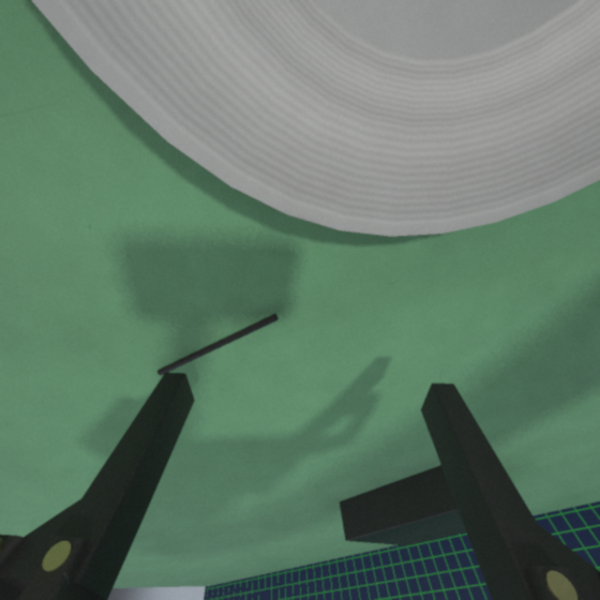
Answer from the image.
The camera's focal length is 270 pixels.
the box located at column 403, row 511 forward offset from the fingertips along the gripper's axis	4.1 centimetres
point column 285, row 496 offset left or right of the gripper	left by 1.9 centimetres
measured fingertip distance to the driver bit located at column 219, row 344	4.2 centimetres
